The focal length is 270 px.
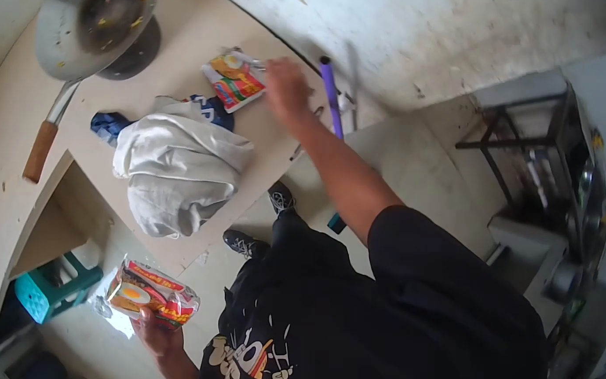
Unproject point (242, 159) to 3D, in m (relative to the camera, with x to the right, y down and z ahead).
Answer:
(-0.117, -0.058, 0.517)

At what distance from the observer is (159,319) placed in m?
0.308

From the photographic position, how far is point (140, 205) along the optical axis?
436 millimetres

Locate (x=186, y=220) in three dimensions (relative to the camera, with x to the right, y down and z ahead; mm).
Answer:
(-224, 59, 485)

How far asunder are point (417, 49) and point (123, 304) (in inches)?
20.64

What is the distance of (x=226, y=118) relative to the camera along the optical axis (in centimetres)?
55.6

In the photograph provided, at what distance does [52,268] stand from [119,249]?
0.659 metres

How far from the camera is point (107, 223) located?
1235 millimetres

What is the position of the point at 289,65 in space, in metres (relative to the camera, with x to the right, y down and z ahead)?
(-0.020, -0.236, 0.476)

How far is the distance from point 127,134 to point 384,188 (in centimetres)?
47.9

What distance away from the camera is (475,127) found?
151.8cm

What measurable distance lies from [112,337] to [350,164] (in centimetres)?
199.0

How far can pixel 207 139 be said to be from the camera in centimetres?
45.6

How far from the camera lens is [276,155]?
61.8cm

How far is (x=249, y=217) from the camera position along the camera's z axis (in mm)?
1337

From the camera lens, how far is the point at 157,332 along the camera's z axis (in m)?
0.299
